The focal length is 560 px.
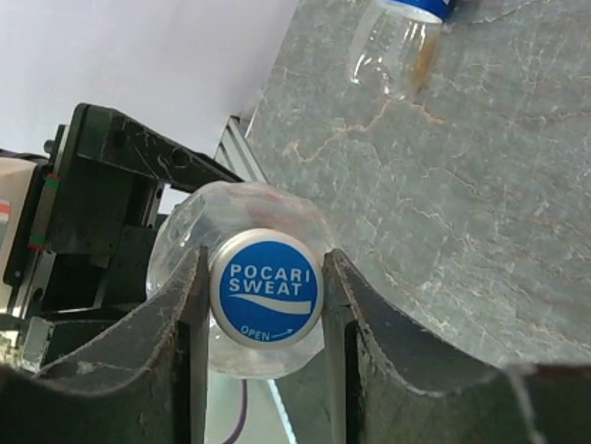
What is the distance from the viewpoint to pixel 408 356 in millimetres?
81

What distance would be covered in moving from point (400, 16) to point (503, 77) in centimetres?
13.3

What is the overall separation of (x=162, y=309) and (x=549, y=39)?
319mm

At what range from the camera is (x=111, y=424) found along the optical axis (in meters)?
0.06

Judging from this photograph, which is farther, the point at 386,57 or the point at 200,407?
the point at 386,57

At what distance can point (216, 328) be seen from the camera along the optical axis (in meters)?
0.14

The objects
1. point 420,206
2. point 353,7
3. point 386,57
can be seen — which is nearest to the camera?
point 420,206

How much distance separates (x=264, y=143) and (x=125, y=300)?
44.8 cm

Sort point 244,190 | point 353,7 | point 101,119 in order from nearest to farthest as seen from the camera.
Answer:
point 244,190 < point 101,119 < point 353,7

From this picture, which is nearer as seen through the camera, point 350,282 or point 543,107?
point 350,282

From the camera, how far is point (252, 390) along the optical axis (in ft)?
1.94

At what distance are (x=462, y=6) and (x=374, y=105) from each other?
0.11 metres

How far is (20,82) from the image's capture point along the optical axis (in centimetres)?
69.7

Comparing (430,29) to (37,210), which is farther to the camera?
(430,29)

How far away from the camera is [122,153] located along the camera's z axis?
0.725 ft

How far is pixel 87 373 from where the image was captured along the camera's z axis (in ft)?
0.23

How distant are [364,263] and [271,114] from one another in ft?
0.96

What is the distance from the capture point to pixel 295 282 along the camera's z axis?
140 mm

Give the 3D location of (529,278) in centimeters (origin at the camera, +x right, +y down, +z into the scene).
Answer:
(13.3, 3.2, 32.1)

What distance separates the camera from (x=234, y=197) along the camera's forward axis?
0.18m

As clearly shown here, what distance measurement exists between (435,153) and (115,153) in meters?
0.26

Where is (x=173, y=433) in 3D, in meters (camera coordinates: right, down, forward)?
(-0.020, 0.034, 0.090)

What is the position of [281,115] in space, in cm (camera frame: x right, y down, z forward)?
(-1.7, -12.7, 66.0)
